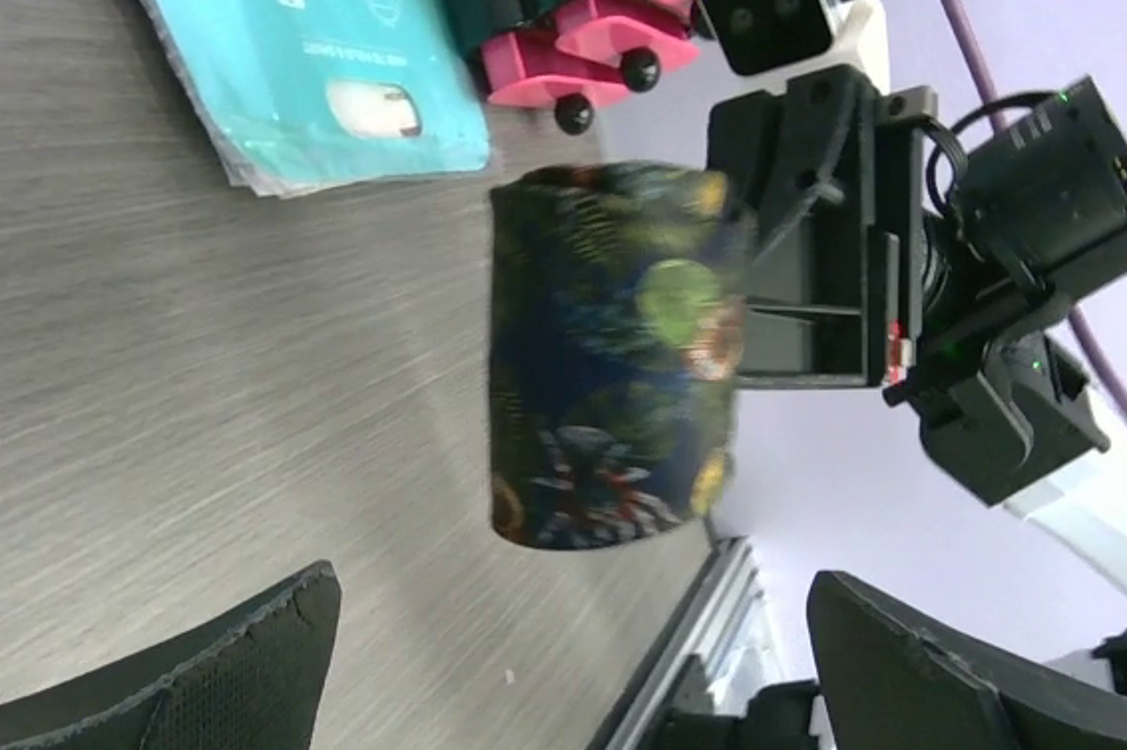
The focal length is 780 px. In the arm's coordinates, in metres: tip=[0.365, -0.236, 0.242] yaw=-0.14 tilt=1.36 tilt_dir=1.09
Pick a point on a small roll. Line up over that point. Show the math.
Small roll: at (620, 259)
Spot straight below the gripper: (17, 635)
Offset right in the image ≈ -0.014 m (measured in the arm's xy plane; from this camera angle, the point appears right of the landing spot)
Offset up in the image ≈ 0.055 m
Image right, in the arm's axes = (cos(yaw), sin(yaw)) = (cos(-0.14), sin(-0.14)) = (0.990, -0.140)
Image up, in the arm's axes = (-sin(yaw), cos(yaw)) = (0.140, 0.990)
Move = offset right × image right + offset up × image up = -0.014 × (0.990, -0.140) + 0.055 × (0.140, 0.990) = (-0.006, 0.056) m
Target = tip + move = (0.365, -0.236) + (-0.006, 0.056) = (0.359, -0.180) m
Distance to move = √((-0.006)² + 0.056²) = 0.056 m
Lined up already (within 0.02 m)? 0.056 ≥ 0.02, so no
